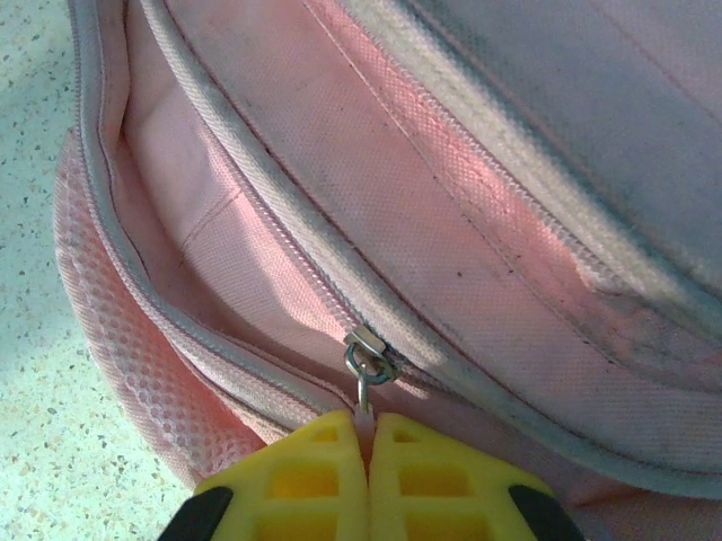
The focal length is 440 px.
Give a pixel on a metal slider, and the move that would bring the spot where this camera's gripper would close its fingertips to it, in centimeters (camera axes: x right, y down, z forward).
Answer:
(368, 358), offset (0.0, -1.8, -0.4)

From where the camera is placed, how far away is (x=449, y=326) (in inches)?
3.23

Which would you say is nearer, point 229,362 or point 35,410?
point 229,362

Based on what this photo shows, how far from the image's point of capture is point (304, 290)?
0.100m

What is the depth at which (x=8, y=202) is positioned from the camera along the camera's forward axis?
211 millimetres

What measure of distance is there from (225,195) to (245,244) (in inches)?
0.49

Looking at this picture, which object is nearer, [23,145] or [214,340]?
[214,340]

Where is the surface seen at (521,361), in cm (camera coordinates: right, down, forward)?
(2.8, 1.5, 7.7)

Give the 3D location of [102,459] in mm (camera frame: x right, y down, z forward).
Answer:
(-108, 77, 182)

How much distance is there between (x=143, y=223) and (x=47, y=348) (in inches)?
4.92

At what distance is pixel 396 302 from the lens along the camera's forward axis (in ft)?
0.282

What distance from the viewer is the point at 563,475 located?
0.263ft

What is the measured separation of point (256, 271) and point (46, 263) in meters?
0.154

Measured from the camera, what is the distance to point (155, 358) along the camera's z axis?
0.113 m

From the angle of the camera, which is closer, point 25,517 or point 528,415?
point 528,415

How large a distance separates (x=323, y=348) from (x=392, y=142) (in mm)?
48

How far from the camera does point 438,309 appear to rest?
8.4 cm

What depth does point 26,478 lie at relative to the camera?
18.6 centimetres
